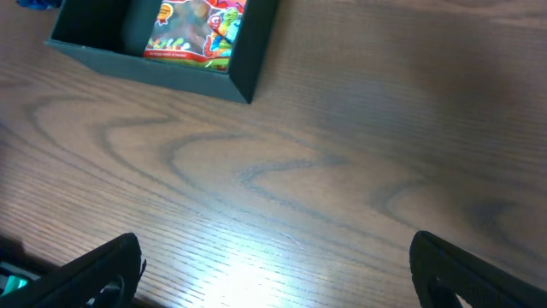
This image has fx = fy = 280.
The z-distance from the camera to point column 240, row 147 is 30.8 cm.
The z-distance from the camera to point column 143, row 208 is 31.4 cm.
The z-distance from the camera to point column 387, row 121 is 28.8 cm.
